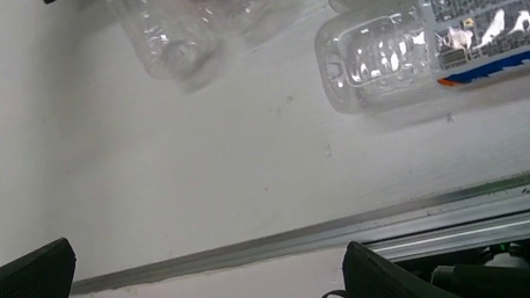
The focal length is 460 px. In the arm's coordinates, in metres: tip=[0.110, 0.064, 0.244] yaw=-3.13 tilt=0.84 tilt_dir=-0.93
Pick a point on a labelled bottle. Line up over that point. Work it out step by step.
Labelled bottle: pixel (516, 9)
Going straight down, the gripper lands at: (388, 158)
Offset right in the picture ≈ 0.071 m
Offset up in the picture ≈ 0.091 m
Picture right, in the arm's axes = (cos(yaw), sin(yaw)) = (cos(-3.13), sin(-3.13)) = (-1.000, -0.012)
Picture up, in the arm's axes = (-sin(yaw), cos(yaw)) = (0.012, -1.000)
Move = offset right * picture right + offset up * picture up = 0.071 * (-1.000, -0.012) + 0.091 * (0.012, -1.000) = (-0.070, -0.092) m
New position = tip + move = (0.110, 0.064) + (-0.070, -0.092) = (0.040, -0.028) m
Length of the move = sqrt((-0.070)^2 + (-0.092)^2) = 0.116 m
Already lined up (within 0.02 m)? 0.116 >= 0.02, so no
